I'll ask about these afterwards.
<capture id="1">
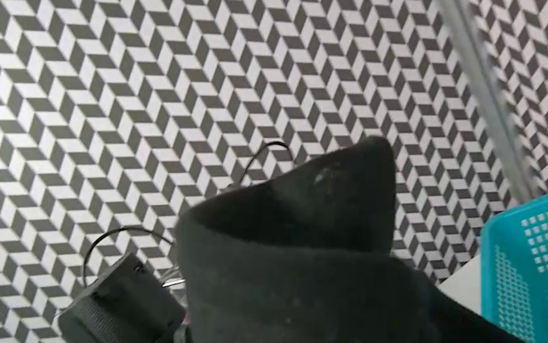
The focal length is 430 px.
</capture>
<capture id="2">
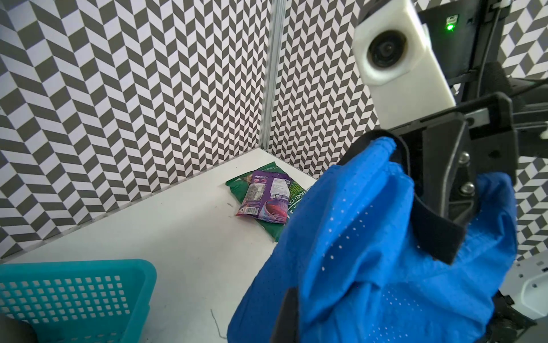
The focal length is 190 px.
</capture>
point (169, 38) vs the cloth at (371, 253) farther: point (169, 38)
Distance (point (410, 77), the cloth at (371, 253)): 12 centimeters
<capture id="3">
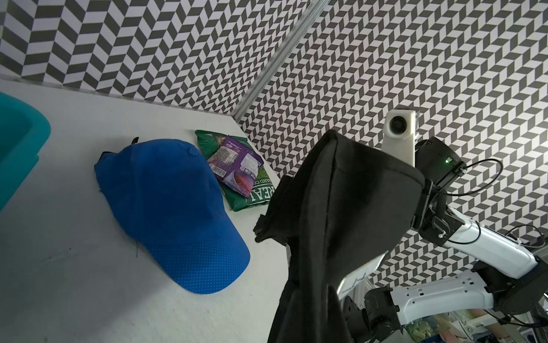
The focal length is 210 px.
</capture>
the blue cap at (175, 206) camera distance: 35 centimeters
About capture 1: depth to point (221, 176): 67 centimeters
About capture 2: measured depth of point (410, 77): 13 centimeters
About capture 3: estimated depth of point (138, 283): 30 centimeters
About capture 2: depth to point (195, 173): 63 centimeters
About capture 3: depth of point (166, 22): 46 centimeters
